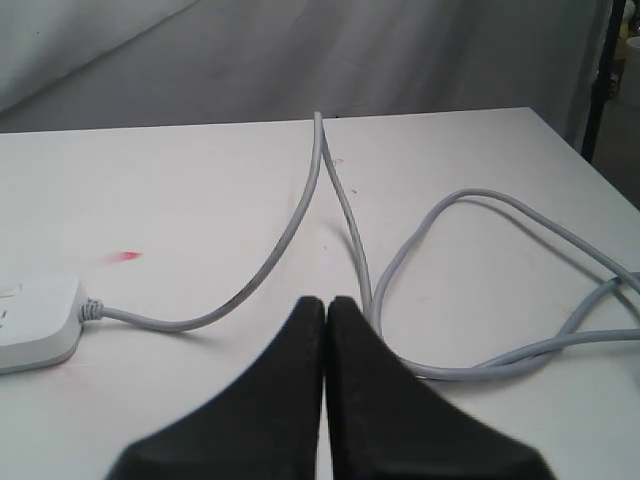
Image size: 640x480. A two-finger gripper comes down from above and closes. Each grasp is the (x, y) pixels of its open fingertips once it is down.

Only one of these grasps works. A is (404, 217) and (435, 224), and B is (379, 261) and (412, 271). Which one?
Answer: B

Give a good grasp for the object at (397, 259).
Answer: [[381, 258], [416, 267]]

